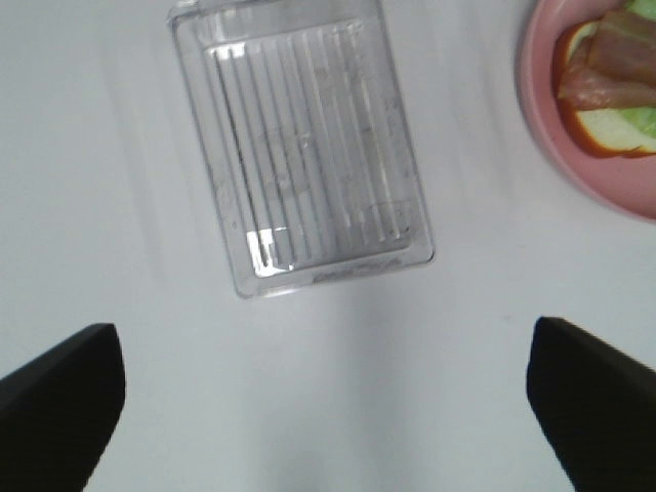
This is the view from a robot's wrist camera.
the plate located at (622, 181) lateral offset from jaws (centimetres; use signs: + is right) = 21.2
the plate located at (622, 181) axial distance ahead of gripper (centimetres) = 24.2
